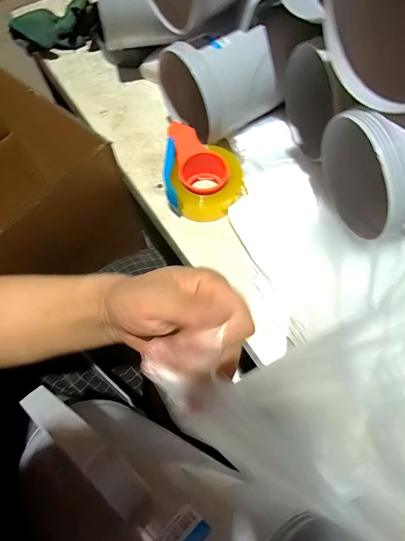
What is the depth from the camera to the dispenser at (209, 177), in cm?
55.4
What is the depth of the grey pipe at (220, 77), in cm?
54.0
